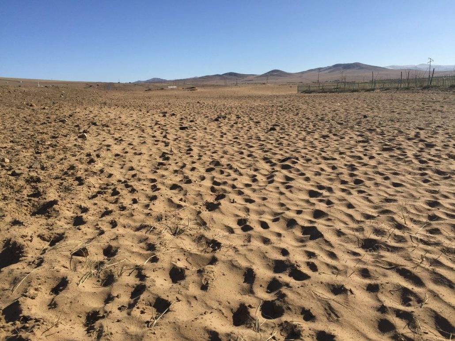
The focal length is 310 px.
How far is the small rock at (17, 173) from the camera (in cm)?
383.8
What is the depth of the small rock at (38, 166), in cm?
414.1
